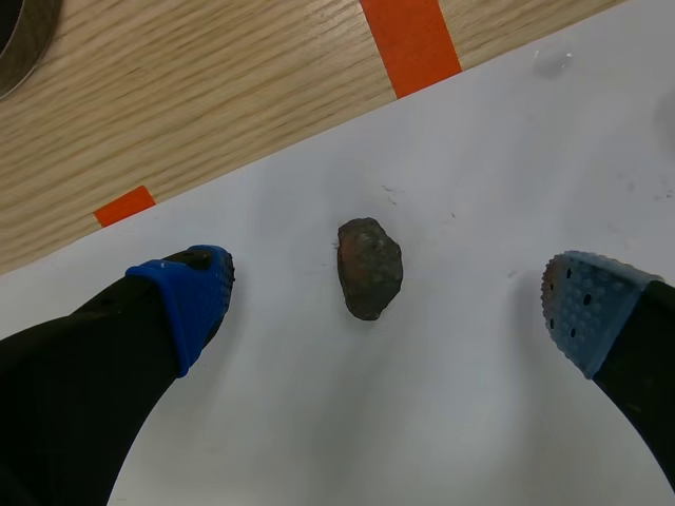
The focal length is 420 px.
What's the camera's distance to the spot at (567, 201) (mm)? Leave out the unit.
126

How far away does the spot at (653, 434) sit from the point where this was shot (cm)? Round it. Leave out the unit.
8

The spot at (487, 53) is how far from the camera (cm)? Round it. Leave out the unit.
12

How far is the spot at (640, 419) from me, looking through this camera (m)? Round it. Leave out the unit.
0.08

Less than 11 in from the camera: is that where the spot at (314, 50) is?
yes

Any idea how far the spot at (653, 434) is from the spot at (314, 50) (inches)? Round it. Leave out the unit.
5

